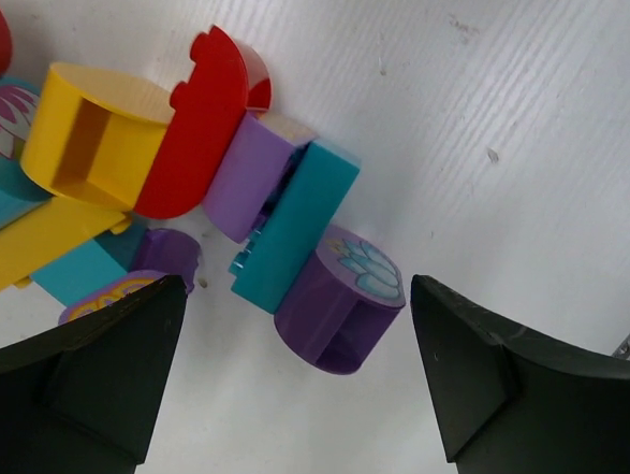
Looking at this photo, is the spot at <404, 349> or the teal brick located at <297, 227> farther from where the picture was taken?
Of the spot at <404, 349> and the teal brick located at <297, 227>, the more distant from the viewpoint is the spot at <404, 349>.

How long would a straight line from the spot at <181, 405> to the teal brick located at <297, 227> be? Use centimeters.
A straight line from the spot at <181, 405> to the teal brick located at <297, 227> would be 14.6 centimeters long.

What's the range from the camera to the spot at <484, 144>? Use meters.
The camera sees the spot at <484, 144> at a depth of 0.178 meters.

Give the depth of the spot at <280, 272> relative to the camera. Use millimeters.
The depth of the spot at <280, 272> is 143 millimeters.

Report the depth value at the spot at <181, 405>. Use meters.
The estimated depth of the spot at <181, 405> from the camera is 0.226 meters.

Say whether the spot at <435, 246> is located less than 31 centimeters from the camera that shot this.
yes

